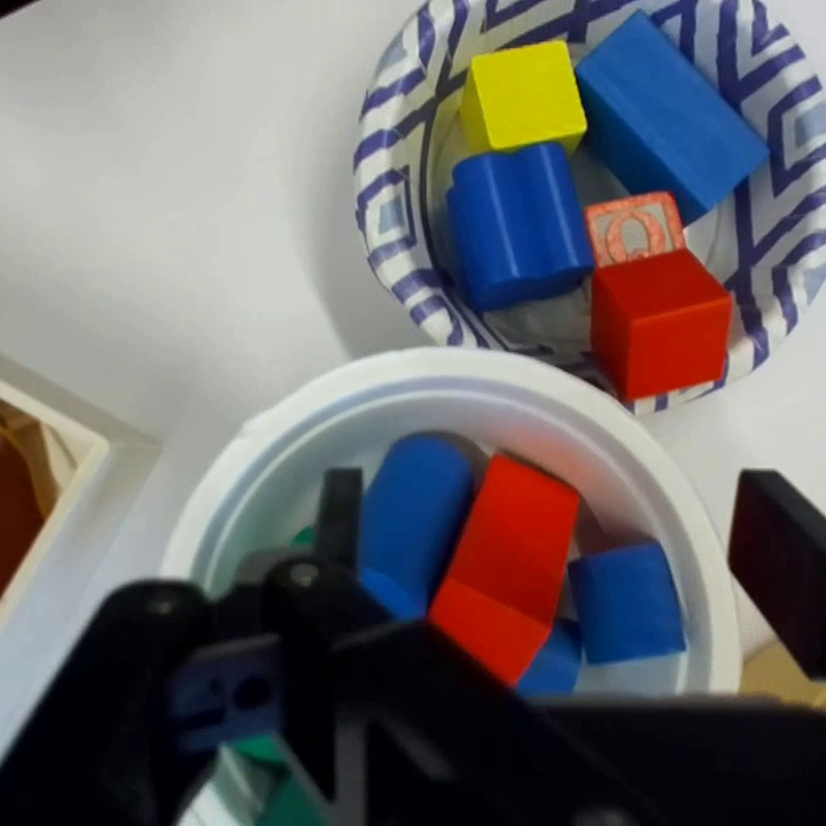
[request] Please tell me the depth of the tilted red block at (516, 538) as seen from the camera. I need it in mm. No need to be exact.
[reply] 216
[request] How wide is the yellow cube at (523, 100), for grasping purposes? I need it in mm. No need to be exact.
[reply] 38
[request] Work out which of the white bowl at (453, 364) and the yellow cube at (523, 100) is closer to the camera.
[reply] white bowl
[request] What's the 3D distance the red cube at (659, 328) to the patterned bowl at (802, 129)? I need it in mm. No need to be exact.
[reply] 92
